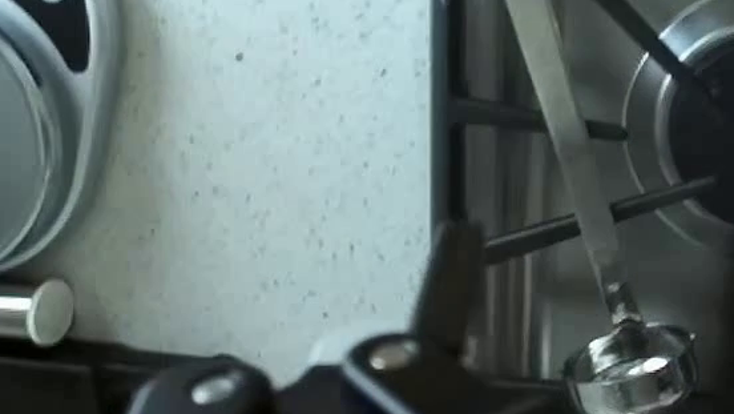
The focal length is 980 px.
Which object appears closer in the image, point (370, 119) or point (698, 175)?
point (698, 175)

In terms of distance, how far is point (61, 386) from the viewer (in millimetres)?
539

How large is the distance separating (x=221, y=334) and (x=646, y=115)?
0.252 m

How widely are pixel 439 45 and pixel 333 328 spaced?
168mm

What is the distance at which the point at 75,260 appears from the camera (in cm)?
55.5

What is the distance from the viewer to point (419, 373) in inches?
4.49

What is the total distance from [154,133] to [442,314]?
41.5 cm

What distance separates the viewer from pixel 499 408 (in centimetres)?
9.9

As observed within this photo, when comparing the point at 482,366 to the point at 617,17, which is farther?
the point at 482,366

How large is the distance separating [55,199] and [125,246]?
4.5cm

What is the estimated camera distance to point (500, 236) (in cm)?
43.6

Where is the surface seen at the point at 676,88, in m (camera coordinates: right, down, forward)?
(0.140, -0.054, 0.425)

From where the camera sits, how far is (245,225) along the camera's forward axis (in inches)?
20.50

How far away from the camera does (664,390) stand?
36.3cm

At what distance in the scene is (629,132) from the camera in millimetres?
442

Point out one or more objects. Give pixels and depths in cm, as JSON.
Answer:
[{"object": "handle", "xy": [551, 60], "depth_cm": 39.1}]

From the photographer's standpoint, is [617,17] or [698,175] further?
[698,175]

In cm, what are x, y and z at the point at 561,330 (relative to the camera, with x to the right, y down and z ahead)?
(9.9, 6.4, 49.3)
